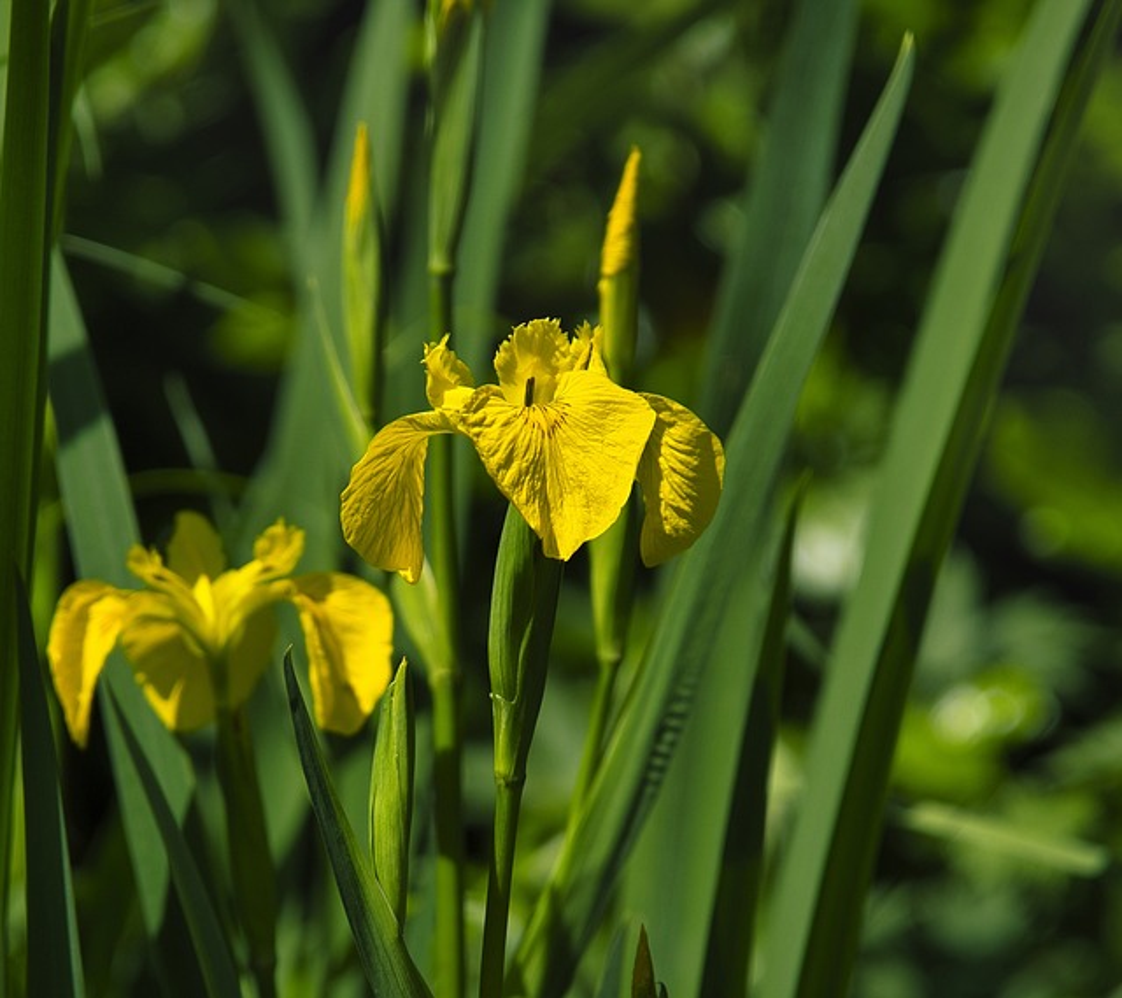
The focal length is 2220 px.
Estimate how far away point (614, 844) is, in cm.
54.5
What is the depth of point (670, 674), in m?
0.552
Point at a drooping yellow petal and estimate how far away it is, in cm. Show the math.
Location: (563, 455)
Opposite edges: (461, 421), (633, 477)
Apparent size = sqrt((633 - 461)^2 + (477 - 421)^2) = 181 px
Physical size: about 3.8 cm
Distance from the camera = focal length * physical size / apparent size = 2220 * 3.8 / 181 = 46.6 cm
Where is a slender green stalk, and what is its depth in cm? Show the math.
Location: (623, 532)
Opposite edges: (570, 821), (633, 148)
Apparent size = sqrt((633 - 570)^2 + (821 - 148)^2) = 676 px
Physical size: about 16.5 cm
Distance from the camera = focal length * physical size / apparent size = 2220 * 16.5 / 676 = 54.2 cm
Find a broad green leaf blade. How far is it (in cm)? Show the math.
Location: (107, 560)
Opposite edges: (55, 255), (155, 933)
Apparent size = sqrt((155 - 55)^2 + (933 - 255)^2) = 685 px
Physical size: about 18.6 cm
Distance from the camera = focal length * physical size / apparent size = 2220 * 18.6 / 685 = 60.3 cm
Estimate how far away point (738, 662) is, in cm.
63.3
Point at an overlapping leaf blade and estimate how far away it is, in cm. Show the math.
Location: (351, 867)
Opposite edges: (284, 656), (400, 997)
Apparent size = sqrt((400 - 284)^2 + (997 - 656)^2) = 360 px
Physical size: about 7.7 cm
Distance from the camera = focal length * physical size / apparent size = 2220 * 7.7 / 360 = 47.5 cm
